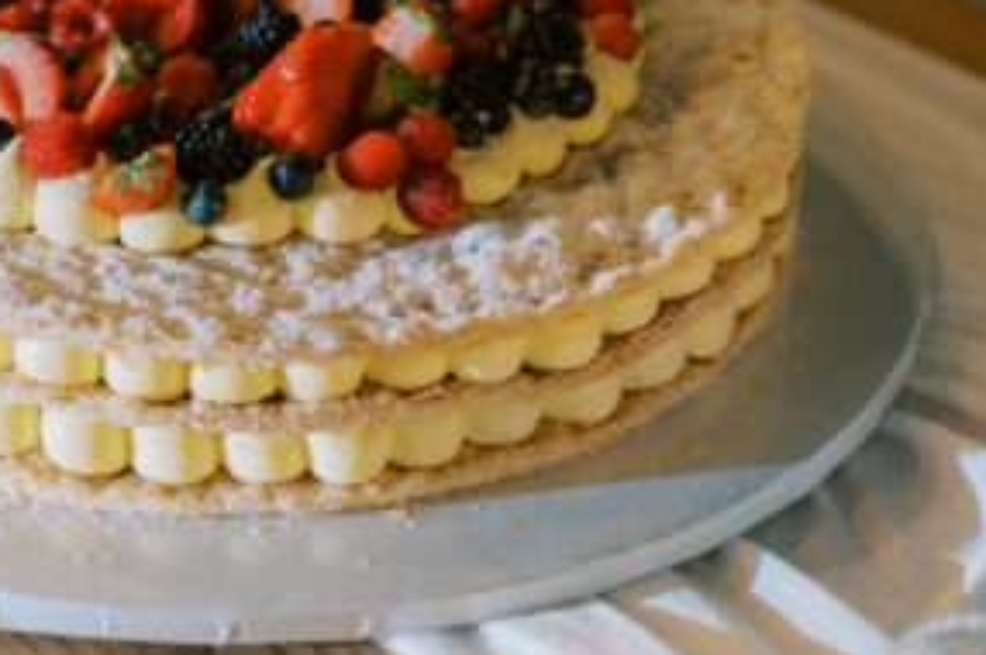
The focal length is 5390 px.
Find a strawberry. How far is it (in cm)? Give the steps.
Position in the image: (308, 91)
Edge pixels: (249, 136), (370, 29)
Size in the image = sqrt((370 - 249)**2 + (136 - 29)**2) = 162 px
Physical size ~ 4.6 cm
Depth = focal length * physical size / size in the image = 5390 * 4.6 / 162 = 153.0 cm
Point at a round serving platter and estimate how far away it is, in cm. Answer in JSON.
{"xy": [198, 556], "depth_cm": 146.5}
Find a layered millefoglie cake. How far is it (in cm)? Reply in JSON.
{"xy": [246, 163], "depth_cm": 152.7}
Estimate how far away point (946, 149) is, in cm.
169.5
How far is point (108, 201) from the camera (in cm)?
151.7
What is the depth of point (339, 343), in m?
1.47
